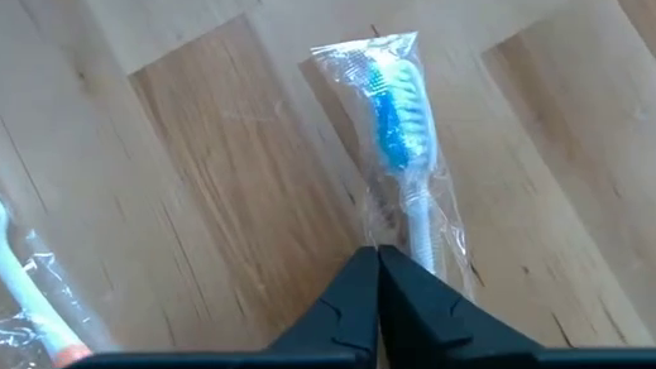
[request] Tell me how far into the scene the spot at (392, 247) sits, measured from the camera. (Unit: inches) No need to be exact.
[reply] 4 inches.
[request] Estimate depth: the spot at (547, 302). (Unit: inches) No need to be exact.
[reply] 4 inches.
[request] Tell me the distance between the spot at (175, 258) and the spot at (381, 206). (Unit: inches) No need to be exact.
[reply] 2 inches.
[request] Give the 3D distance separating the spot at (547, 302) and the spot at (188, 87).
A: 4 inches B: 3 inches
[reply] A
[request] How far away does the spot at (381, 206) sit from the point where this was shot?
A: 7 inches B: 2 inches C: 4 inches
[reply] C
